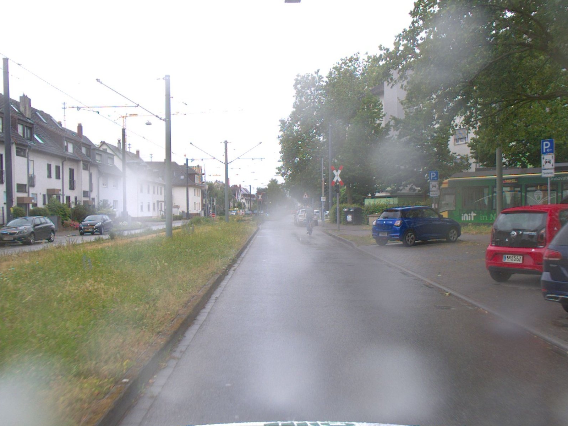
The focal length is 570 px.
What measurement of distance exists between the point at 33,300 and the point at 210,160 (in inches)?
1641

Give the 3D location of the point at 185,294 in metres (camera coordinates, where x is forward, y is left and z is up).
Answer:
(8.95, 1.54, -1.21)

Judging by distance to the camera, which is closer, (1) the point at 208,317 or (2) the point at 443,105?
(1) the point at 208,317

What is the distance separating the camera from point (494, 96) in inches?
1064

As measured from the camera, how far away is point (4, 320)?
6.50m

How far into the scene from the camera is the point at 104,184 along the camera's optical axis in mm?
71009

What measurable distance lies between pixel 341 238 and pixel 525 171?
33.6ft

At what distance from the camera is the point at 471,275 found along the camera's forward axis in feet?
42.4

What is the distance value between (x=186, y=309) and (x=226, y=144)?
1642 inches

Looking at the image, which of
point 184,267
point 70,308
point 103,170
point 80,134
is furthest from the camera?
point 80,134

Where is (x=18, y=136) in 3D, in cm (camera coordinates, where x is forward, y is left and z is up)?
(4674, 2177, 601)

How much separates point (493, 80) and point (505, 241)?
14559mm

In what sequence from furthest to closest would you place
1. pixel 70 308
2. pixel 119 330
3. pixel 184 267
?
pixel 184 267
pixel 70 308
pixel 119 330

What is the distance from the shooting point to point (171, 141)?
24.7 m

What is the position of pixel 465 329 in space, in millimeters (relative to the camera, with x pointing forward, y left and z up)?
(7482, -2366, -1451)

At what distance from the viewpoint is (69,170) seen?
2300 inches

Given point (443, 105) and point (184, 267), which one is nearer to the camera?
point (184, 267)

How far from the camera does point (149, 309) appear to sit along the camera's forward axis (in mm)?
7537

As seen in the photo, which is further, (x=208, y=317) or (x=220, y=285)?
(x=220, y=285)

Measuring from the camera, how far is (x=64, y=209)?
52.0m

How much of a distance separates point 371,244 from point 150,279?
48.7ft

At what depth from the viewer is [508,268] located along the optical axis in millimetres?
10768

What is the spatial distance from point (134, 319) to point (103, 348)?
4.28ft
